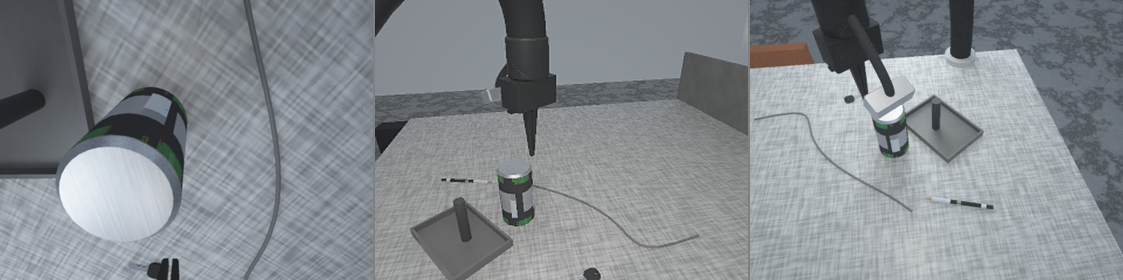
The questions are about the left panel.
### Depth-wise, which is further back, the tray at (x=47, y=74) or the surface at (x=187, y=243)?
surface at (x=187, y=243)

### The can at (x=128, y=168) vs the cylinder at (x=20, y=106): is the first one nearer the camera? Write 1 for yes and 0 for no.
1

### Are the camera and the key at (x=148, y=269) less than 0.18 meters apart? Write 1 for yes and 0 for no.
0

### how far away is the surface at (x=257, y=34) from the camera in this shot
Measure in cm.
20.8

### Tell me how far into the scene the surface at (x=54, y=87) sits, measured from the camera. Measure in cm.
22.7

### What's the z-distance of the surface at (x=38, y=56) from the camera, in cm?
21.7

